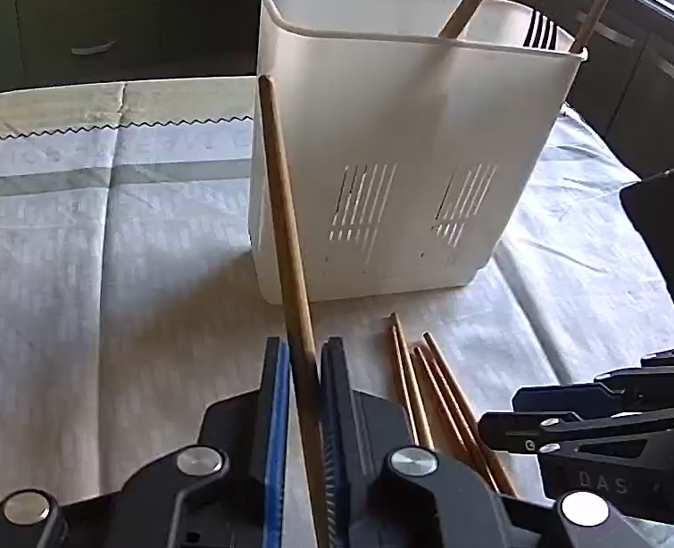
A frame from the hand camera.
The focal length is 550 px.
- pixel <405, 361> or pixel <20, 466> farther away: pixel <405, 361>
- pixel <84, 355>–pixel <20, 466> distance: 0.07m
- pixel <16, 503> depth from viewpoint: 0.07m
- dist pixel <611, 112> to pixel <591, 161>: 0.53m
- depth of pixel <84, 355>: 0.25m
